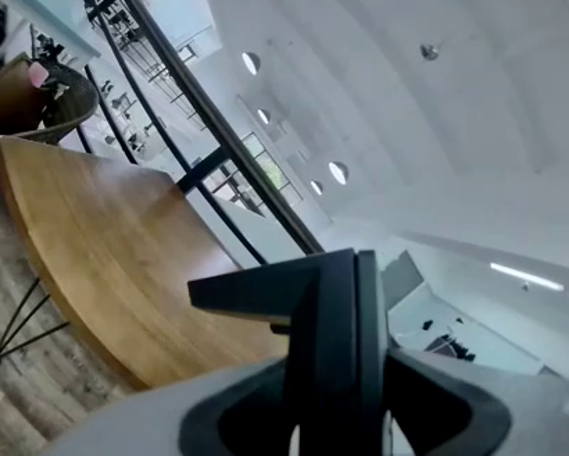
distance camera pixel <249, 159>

3.0 ft.

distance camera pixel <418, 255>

12.2 ft.

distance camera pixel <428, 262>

12.2 ft.

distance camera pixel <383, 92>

10.9 ft.

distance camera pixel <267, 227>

8.3 ft.

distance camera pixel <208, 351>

1.3 ft.

